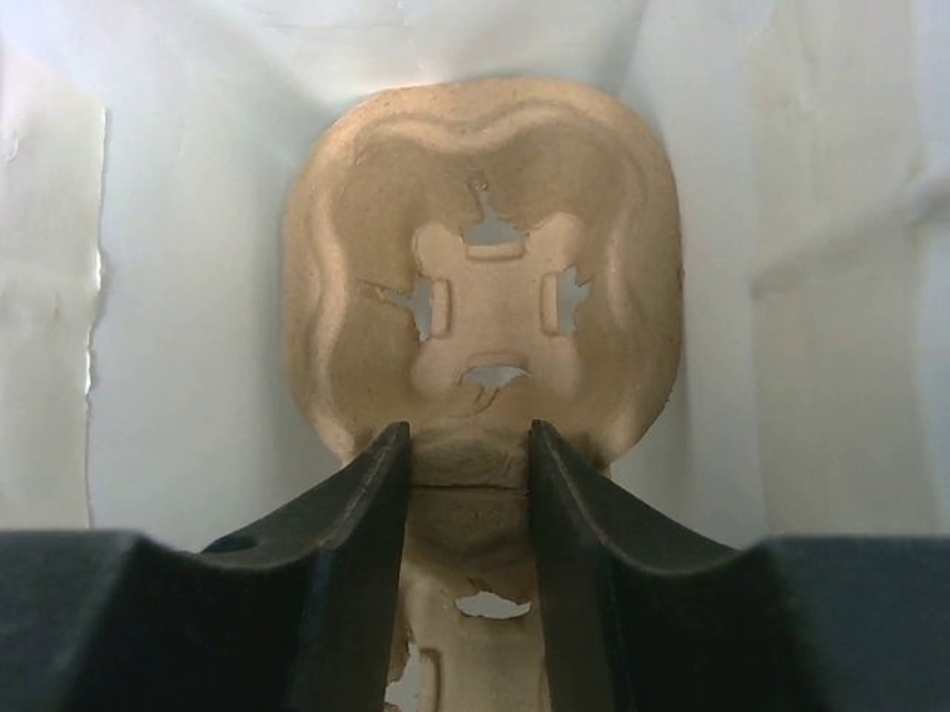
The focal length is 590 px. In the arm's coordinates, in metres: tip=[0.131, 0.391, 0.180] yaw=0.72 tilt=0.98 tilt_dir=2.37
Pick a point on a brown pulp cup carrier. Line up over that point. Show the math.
Brown pulp cup carrier: at (483, 252)
Going straight down, the gripper lands at: (470, 437)
Error right in the image ≈ 0.000 m
Error up in the image ≈ 0.056 m
Image right, in the arm's axes = (cos(yaw), sin(yaw)) = (cos(0.72), sin(0.72)) = (0.752, 0.659)
Image up, in the arm's axes = (-sin(yaw), cos(yaw)) = (-0.659, 0.752)
Move = error right * image right + error up * image up = 0.000 * (0.752, 0.659) + 0.056 * (-0.659, 0.752) = (-0.037, 0.042) m
Goal = tip + move = (0.131, 0.391) + (-0.037, 0.042) = (0.094, 0.433) m
Distance to move = sqrt((-0.037)^2 + 0.042^2) = 0.056 m
Already lined up (within 0.02 m)? 0.056 >= 0.02, so no
